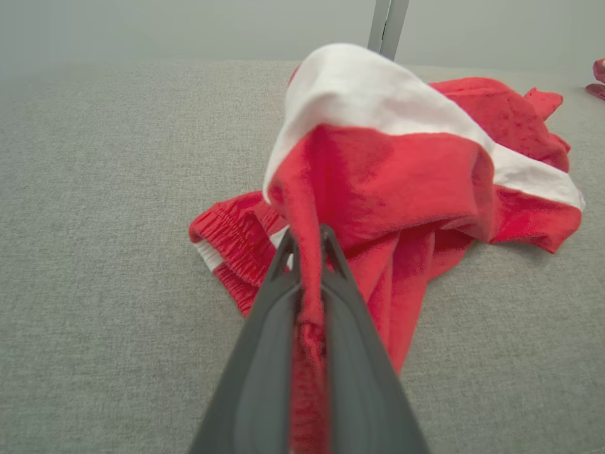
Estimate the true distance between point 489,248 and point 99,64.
48.0 centimeters
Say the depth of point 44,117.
26.7 centimeters
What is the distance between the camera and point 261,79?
34.5 centimeters
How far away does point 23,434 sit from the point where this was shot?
12.4 centimeters
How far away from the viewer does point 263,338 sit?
6.5 centimeters
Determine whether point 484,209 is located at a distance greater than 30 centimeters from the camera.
No
